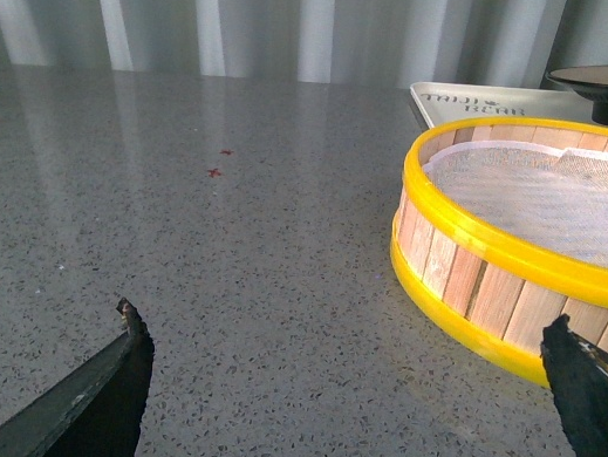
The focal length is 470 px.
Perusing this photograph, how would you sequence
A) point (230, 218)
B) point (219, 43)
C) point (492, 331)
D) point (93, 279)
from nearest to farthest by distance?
point (492, 331) < point (93, 279) < point (230, 218) < point (219, 43)

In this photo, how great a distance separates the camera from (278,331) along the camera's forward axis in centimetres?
24.6

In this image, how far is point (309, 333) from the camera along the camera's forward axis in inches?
9.70

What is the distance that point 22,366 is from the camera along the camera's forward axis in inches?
8.56

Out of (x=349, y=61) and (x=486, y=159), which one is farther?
(x=349, y=61)

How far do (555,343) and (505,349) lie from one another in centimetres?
14.3

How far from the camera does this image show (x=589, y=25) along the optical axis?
2.208 ft

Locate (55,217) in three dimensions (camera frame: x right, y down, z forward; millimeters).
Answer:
(-180, -8, 337)

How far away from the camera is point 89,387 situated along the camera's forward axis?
7.5cm

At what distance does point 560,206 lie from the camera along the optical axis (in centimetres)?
32.7

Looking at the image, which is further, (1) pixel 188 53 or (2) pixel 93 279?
(1) pixel 188 53

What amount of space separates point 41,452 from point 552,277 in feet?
0.643

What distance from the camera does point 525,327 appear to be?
216 millimetres

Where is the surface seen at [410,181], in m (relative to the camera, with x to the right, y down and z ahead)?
(0.060, -0.027, 0.267)

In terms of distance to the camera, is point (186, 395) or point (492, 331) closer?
point (186, 395)

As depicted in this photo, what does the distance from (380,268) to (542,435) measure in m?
0.132

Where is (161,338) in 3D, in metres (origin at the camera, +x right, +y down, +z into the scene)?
(-0.074, 0.056, 0.238)

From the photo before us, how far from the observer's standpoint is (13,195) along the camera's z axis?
0.364 m

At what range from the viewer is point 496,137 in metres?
0.369

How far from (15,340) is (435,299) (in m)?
0.218

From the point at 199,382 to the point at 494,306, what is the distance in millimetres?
144

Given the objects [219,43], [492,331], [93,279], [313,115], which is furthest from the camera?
[219,43]

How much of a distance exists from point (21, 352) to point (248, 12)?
59.4 cm
